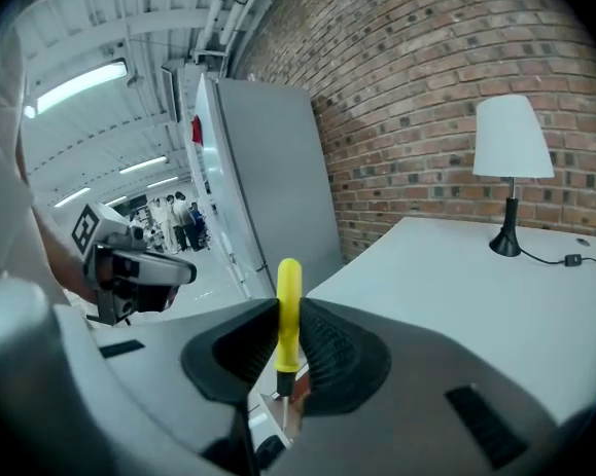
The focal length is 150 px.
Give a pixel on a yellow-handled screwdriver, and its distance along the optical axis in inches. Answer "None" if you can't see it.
(x=288, y=312), 4.5 inches
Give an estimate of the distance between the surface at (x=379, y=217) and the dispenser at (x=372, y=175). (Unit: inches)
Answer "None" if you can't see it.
None
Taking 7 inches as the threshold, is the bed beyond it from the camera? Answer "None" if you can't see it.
None
